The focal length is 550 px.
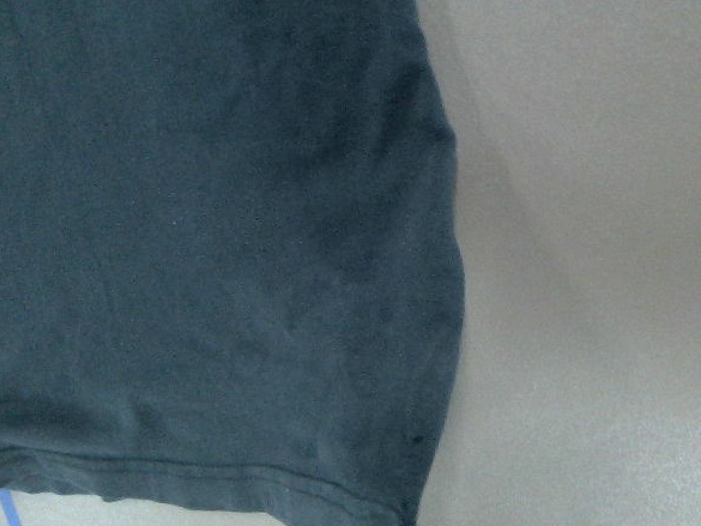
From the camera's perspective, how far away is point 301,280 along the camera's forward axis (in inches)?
8.29

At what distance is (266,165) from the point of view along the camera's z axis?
20.6cm

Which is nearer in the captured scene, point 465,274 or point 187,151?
point 465,274

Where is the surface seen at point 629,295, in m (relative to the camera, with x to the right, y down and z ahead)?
(0.091, 0.011, 0.179)

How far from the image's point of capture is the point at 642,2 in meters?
0.158

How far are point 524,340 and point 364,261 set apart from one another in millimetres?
63

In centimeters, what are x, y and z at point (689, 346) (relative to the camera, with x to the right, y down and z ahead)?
(11.0, 2.7, 17.8)

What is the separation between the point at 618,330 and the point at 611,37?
0.092m

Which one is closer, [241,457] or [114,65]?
[114,65]

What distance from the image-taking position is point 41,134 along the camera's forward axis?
23.7 centimetres

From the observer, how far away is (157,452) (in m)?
0.261

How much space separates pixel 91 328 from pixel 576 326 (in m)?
0.207

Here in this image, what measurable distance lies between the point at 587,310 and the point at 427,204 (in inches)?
2.55

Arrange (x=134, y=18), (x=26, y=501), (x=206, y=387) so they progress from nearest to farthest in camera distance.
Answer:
(x=134, y=18)
(x=206, y=387)
(x=26, y=501)

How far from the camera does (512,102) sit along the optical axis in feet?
0.577

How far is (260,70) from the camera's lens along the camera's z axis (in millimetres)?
198

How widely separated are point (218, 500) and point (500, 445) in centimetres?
13.4

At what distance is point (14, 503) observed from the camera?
31.2 cm

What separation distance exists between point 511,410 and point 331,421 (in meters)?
0.070

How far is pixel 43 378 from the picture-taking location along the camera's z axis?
10.70 inches

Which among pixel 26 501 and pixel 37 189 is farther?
pixel 26 501

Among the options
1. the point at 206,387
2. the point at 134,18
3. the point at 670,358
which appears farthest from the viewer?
the point at 206,387

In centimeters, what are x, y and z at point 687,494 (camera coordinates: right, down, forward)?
(11.7, 8.1, 19.0)
